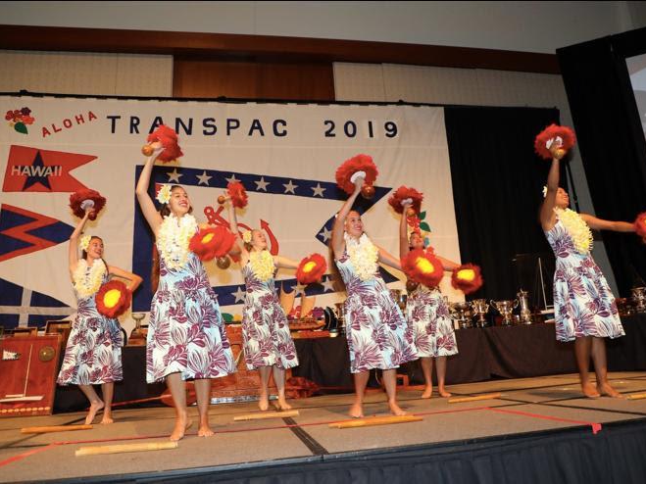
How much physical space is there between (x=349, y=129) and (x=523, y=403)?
5316 mm

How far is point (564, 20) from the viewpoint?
8.65m

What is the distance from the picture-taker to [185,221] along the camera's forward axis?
125 inches

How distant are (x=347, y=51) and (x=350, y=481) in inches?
291

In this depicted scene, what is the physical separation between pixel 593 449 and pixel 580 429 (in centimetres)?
11

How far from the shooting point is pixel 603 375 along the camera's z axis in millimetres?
3602

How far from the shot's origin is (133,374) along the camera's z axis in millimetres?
5684

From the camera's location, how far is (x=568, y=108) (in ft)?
30.5

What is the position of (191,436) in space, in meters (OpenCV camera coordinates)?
(-0.77, 1.14, 2.97)

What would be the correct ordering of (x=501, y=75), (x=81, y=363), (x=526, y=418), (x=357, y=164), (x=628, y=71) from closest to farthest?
(x=526, y=418) → (x=357, y=164) → (x=81, y=363) → (x=628, y=71) → (x=501, y=75)

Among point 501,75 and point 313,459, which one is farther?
point 501,75

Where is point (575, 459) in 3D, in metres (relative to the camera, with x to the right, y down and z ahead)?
(1.18, 1.02, 2.33)

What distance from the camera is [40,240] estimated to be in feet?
22.6

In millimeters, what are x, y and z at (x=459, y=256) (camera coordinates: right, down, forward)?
(2126, 221, 7835)

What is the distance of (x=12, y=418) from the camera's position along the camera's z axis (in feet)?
16.4

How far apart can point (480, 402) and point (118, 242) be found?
17.2 ft

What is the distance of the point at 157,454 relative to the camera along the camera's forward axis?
8.09ft

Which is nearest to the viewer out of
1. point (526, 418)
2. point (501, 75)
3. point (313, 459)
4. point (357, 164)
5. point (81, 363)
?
point (313, 459)

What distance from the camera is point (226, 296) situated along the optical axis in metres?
6.97

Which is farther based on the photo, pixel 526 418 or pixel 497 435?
pixel 526 418

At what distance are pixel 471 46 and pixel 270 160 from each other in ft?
13.3

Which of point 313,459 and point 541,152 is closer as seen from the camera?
point 313,459

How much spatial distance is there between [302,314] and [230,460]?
4447mm
